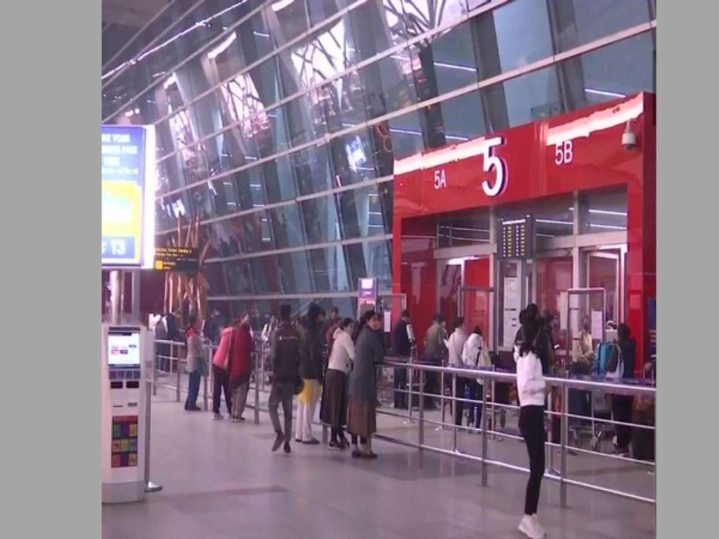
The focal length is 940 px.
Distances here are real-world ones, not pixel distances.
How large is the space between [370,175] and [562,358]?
8513 millimetres

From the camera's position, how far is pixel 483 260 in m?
15.5

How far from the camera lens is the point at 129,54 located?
35531mm

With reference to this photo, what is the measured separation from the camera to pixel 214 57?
28550 mm

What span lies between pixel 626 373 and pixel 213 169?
20277 mm

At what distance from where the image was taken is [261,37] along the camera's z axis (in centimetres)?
2525

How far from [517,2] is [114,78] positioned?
2565 cm

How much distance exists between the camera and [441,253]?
16177 mm

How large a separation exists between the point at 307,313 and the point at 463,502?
4.34 metres

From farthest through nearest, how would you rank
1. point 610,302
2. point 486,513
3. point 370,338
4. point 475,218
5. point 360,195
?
point 360,195
point 475,218
point 610,302
point 370,338
point 486,513

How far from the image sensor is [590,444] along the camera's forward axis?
11.3 metres

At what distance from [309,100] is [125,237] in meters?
15.5

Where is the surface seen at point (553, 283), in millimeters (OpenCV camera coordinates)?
(2872, 203, 13834)

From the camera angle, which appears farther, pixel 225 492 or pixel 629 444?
pixel 629 444

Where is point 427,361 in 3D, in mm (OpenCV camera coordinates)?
(992, 1339, 13607)

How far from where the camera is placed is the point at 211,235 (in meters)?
29.1

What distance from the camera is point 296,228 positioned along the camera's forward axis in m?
24.1

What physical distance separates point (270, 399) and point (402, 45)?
9784 mm

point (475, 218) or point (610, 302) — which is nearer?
point (610, 302)

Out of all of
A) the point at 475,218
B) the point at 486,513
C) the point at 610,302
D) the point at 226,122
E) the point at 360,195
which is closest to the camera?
the point at 486,513

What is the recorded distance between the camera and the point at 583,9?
45.0 ft

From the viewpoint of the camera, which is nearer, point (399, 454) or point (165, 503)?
point (165, 503)

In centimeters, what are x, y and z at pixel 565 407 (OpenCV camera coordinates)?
(179, 120, 815)
